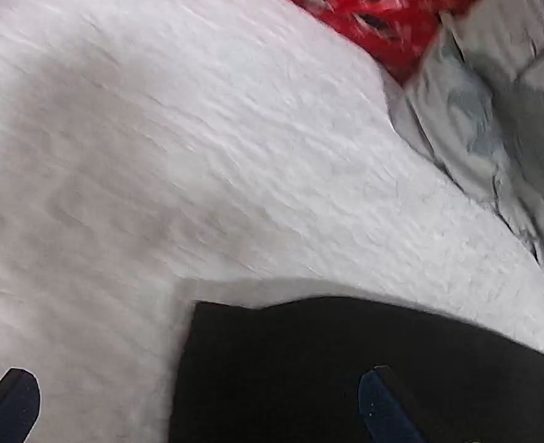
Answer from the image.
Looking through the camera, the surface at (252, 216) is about 0.226 metres away.
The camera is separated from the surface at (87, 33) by 0.226 metres.
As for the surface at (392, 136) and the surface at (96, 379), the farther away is the surface at (392, 136).
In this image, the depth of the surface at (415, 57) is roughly 0.328 metres.
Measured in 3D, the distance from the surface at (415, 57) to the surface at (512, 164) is 0.134 metres.
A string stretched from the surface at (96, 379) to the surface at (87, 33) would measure 0.231 metres.
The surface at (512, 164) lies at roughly 0.305 metres from the camera.
